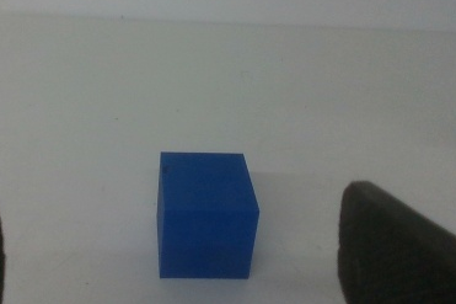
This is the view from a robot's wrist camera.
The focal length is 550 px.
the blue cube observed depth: 11.4 inches
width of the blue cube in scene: 2.1 inches
